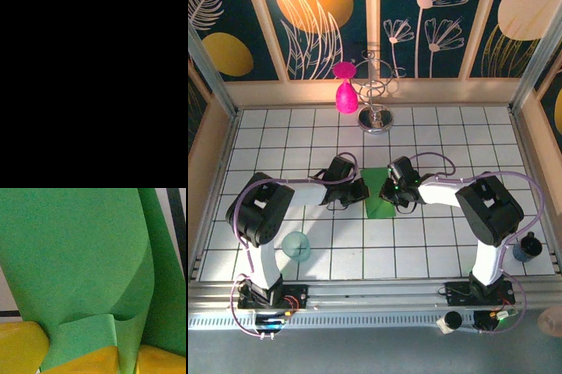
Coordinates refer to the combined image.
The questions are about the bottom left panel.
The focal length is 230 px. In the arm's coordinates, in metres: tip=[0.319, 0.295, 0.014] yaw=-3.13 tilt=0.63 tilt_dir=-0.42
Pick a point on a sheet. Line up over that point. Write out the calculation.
Sheet: pixel (65, 230)
Where the gripper would land: (127, 357)
Error right in the image ≈ -0.029 m
Error up in the image ≈ 0.051 m
Image right, in the arm's axes = (cos(yaw), sin(yaw)) = (cos(-3.13), sin(-3.13)) = (-1.000, -0.012)
Image up, in the arm's axes = (-sin(yaw), cos(yaw)) = (0.012, -1.000)
Move = error right · image right + error up · image up = -0.029 · (-1.000, -0.012) + 0.051 · (0.012, -1.000) = (0.030, -0.051) m
Target = tip + move = (0.319, 0.295) + (0.030, -0.051) = (0.349, 0.244) m
Length of the move = √(0.030² + (-0.051)²) = 0.059 m
Lined up to begin with (within 0.02 m)? 0.059 ≥ 0.02, so no
